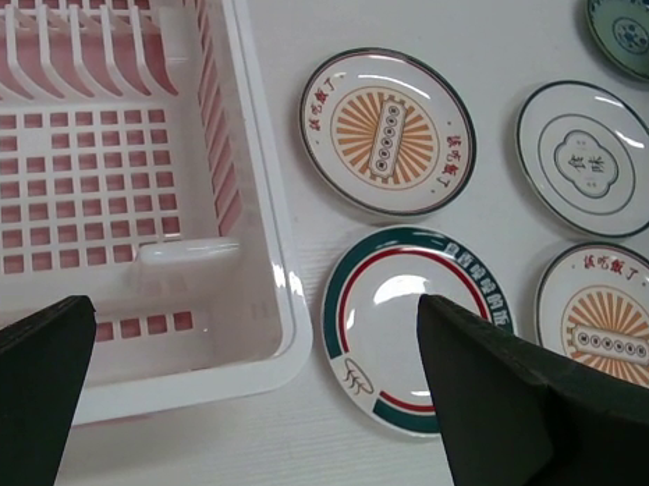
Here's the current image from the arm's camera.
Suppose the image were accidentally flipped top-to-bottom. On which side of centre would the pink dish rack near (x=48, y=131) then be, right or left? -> left
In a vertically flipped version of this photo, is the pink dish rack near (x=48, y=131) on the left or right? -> left
